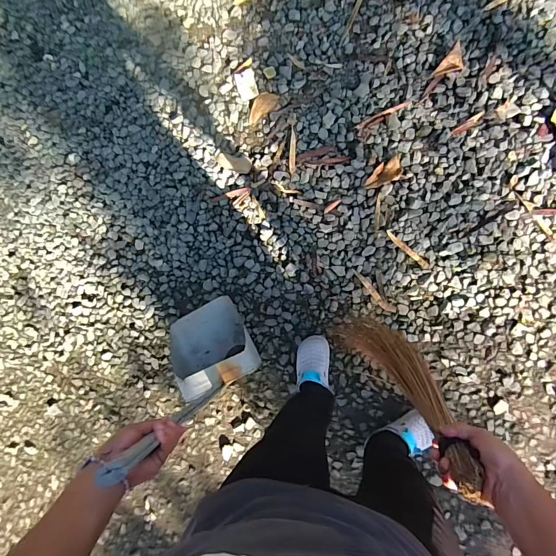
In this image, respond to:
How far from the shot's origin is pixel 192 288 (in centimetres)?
134.0

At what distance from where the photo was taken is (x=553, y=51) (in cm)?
111.9

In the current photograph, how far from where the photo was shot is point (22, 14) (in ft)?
5.24

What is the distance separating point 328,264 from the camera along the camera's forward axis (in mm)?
1230

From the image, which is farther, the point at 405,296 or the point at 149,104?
the point at 149,104

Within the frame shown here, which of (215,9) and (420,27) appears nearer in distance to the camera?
(420,27)

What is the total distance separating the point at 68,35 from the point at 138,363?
144.2 centimetres

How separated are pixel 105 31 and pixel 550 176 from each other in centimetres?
178.2

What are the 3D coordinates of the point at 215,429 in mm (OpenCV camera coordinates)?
(-230, 562, 1308)

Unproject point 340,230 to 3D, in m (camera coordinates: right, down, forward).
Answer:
(0.216, -0.164, 1.224)

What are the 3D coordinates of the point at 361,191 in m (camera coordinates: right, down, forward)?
(0.286, -0.297, 1.214)

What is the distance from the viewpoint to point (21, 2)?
1.60 m

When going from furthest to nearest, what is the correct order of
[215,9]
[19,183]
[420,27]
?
[19,183]
[215,9]
[420,27]

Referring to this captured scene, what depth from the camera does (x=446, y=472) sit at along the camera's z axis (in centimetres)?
47.9

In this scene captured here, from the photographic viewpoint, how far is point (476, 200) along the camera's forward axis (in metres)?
1.13

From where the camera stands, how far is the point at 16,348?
1568mm

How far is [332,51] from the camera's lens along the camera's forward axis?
1.28 meters

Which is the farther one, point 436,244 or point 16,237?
point 16,237

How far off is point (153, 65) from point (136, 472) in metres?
1.51

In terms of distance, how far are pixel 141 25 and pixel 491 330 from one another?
1.75 m

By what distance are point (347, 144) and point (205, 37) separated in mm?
722

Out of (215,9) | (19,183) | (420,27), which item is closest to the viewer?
(420,27)

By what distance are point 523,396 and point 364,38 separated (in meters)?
1.30
